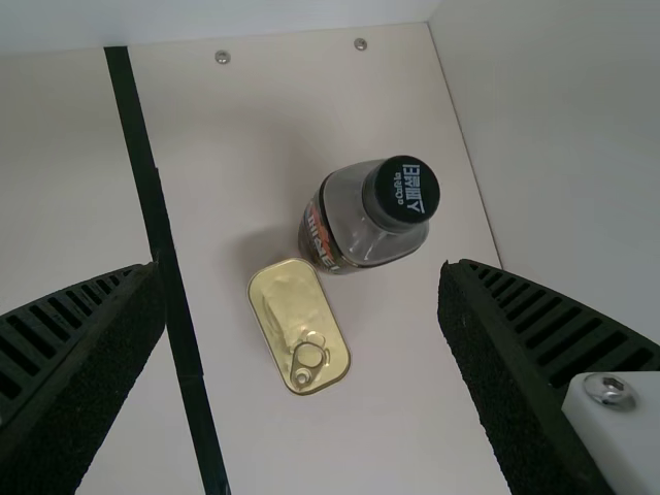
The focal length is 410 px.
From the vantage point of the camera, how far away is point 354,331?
1.190ft

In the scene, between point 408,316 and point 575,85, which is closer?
point 575,85

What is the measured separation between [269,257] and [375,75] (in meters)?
0.217

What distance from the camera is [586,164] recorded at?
30.7 centimetres

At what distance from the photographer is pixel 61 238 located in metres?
0.316

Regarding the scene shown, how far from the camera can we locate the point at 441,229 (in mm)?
404

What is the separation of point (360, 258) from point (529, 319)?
0.537 ft

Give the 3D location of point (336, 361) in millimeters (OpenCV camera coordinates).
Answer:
(5, 87, 306)

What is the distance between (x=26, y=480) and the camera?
61 mm

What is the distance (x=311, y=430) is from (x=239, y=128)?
10.70 inches

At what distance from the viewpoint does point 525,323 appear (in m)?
0.085

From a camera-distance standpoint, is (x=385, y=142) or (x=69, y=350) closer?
(x=69, y=350)

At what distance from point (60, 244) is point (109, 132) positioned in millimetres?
101

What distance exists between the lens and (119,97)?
0.345 meters

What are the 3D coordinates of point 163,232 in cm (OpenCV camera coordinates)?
(-13.9, -1.2, 33.6)

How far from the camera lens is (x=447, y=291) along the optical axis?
110 millimetres

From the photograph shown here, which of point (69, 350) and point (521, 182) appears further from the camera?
point (521, 182)
